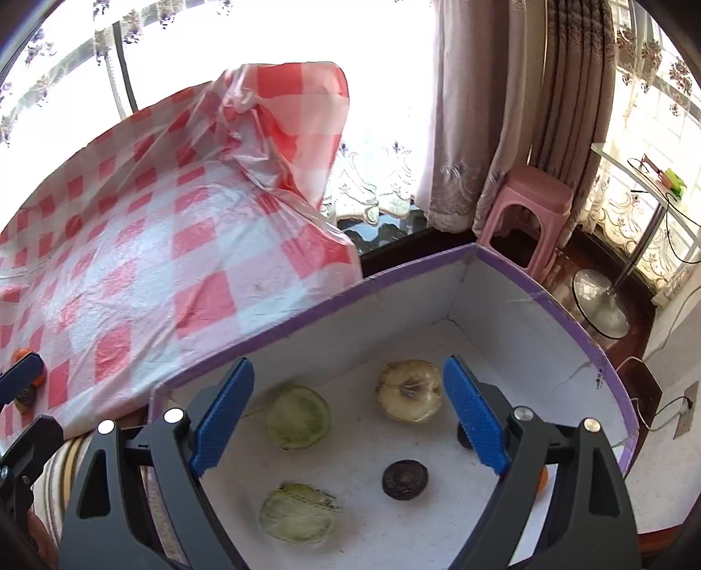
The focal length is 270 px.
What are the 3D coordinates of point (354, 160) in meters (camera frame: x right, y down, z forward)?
(0.020, -0.489, 0.953)

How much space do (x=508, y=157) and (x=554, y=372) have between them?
0.847m

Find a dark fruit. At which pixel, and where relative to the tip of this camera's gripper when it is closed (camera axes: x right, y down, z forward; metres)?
(405, 479), offset (0.045, 0.121, 0.051)

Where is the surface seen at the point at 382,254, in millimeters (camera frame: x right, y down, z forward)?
(147, -151, 1201)

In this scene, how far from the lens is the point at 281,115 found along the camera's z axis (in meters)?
0.272

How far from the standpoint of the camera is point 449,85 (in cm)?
64.6

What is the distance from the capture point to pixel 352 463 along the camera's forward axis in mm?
213

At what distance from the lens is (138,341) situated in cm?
18.2

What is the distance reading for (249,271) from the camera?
22.4 cm

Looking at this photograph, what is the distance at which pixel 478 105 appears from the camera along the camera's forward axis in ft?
2.125

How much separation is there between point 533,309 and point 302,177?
31.8 cm

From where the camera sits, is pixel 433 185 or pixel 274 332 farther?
pixel 433 185

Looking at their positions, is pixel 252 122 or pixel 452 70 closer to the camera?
pixel 252 122

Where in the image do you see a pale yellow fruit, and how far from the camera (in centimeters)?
[409, 391], 22.6 centimeters

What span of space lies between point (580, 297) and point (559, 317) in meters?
1.260

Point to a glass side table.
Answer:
(635, 175)

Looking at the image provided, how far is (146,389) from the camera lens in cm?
15.4

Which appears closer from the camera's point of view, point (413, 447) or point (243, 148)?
point (413, 447)

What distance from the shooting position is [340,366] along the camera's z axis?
26.5cm

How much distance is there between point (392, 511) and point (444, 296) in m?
0.218

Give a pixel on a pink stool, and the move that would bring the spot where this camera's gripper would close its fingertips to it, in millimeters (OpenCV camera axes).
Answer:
[539,187], offset (689, -403, 620)
